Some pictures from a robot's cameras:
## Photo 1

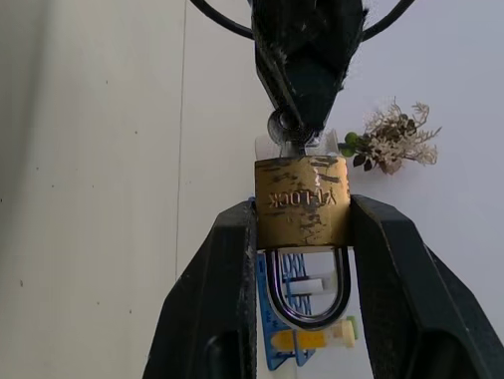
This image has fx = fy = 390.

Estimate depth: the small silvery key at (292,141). 4 inches
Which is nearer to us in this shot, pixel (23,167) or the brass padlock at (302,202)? the brass padlock at (302,202)
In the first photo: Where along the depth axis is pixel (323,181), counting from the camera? 4 inches
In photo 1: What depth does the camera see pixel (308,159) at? 4 inches
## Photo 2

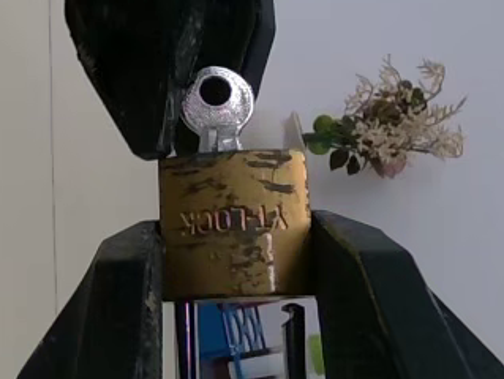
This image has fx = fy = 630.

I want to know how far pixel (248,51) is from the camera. 5 inches
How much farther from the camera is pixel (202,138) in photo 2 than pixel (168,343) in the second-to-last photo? 2 inches
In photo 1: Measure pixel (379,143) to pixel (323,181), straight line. 26 inches
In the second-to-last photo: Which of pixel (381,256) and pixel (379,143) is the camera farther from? pixel (379,143)
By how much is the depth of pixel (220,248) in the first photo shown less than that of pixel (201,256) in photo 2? 1 inch
